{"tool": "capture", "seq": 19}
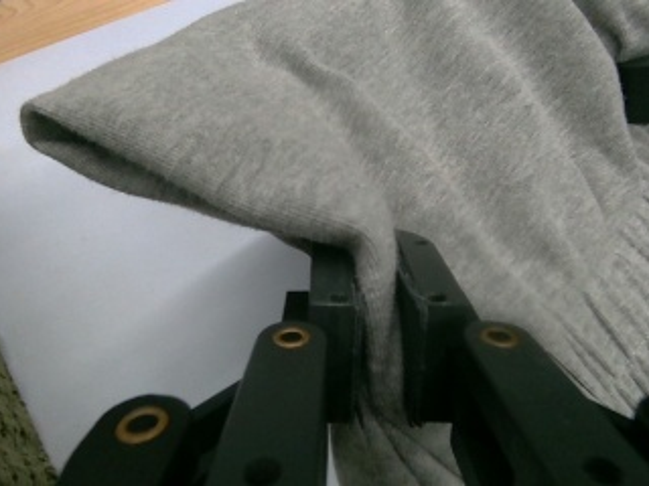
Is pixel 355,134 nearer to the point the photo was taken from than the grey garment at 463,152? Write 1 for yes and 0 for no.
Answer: 1
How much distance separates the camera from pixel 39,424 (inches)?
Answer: 8.0 inches
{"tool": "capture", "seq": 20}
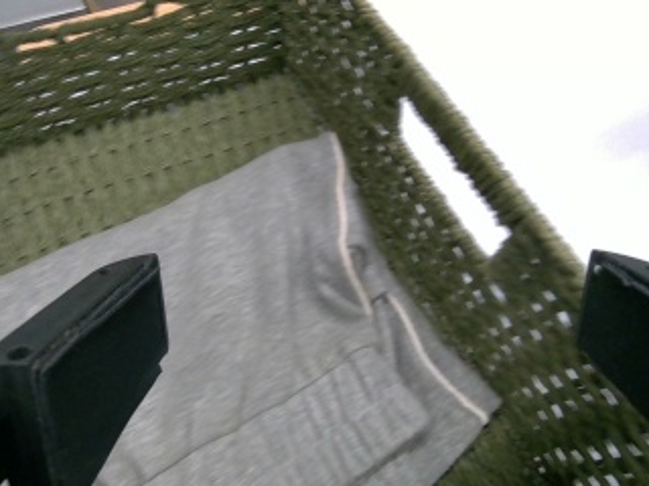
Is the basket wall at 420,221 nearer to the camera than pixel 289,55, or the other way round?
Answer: The basket wall at 420,221
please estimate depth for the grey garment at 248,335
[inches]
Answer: 8.0 inches
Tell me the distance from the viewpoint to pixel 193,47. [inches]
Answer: 11.4 inches
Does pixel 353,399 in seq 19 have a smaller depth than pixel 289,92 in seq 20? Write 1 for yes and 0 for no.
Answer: 1
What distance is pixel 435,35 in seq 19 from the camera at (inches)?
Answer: 5.0 inches
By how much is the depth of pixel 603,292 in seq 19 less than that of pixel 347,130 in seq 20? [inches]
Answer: 4.8 inches
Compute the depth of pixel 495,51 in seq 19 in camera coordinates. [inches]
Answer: 5.3 inches
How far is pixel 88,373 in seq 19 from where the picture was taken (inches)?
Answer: 8.5 inches
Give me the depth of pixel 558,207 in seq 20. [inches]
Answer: 11.4 inches
